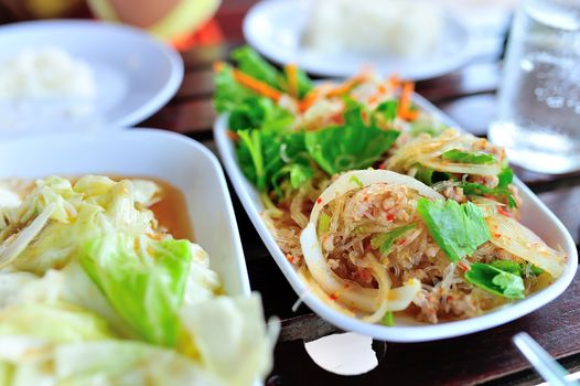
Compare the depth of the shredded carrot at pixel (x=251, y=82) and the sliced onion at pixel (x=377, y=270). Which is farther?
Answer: the shredded carrot
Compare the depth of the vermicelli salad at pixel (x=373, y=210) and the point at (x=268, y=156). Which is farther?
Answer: the point at (x=268, y=156)
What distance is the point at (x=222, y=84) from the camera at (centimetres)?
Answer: around 47.0 cm
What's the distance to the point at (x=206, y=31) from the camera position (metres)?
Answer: around 0.616 m
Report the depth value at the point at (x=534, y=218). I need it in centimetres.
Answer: around 36.9 cm
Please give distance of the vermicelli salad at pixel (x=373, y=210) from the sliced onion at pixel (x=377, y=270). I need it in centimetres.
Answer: around 2.4 cm
